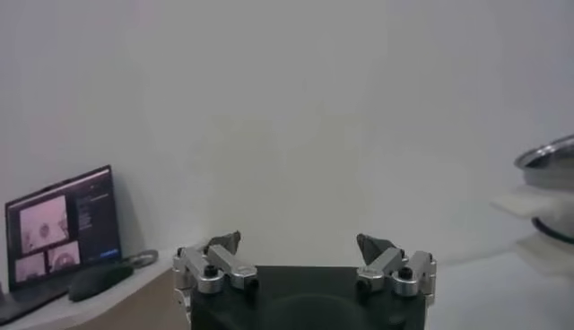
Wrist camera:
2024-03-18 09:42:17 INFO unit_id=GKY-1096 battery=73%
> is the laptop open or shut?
it's open, with its screen lit up.
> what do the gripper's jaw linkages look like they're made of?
silvery metal, with dark tips
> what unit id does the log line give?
the unit id is GKY-1096.
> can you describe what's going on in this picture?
a gripper with two metal jaws sits at the bottom of the view, facing a plain pale wall. on the left there's a computer on a white surface with a dark rounded object in front of it. on the right, part of a shiny rounded metal thing pokes into the frame.
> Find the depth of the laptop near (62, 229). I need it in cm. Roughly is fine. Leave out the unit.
80
